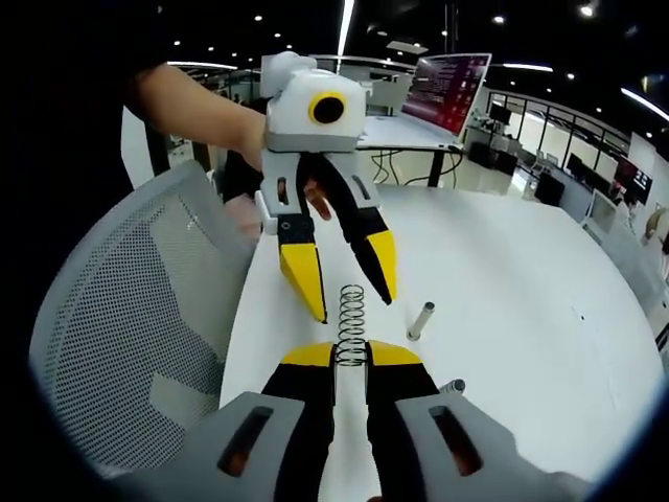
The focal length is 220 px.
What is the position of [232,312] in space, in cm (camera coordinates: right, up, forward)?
(-14.5, -8.5, 25.4)

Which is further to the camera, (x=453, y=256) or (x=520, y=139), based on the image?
(x=520, y=139)

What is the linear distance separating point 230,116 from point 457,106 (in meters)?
0.46

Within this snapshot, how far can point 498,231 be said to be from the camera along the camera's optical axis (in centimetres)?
42.3

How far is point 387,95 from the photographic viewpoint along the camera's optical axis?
4.60 metres

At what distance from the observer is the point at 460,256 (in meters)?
0.35

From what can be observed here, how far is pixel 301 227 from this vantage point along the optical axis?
140 mm

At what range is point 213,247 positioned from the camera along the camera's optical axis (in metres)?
0.26

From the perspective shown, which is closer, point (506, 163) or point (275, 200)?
point (275, 200)

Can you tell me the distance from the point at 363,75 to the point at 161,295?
20.018 feet

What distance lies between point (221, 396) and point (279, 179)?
0.21 m

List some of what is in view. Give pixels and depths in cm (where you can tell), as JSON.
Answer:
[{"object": "spring", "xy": [352, 310]}, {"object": "bare metal pin", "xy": [420, 320], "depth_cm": 20.7}]

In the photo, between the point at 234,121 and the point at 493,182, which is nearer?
the point at 234,121

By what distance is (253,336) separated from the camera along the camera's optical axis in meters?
0.22

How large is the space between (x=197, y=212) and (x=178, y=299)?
11.3 cm

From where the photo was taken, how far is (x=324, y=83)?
12.0 cm

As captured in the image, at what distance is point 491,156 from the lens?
148.19 inches

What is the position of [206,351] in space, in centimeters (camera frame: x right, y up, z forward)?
(-15.5, -11.8, 19.4)
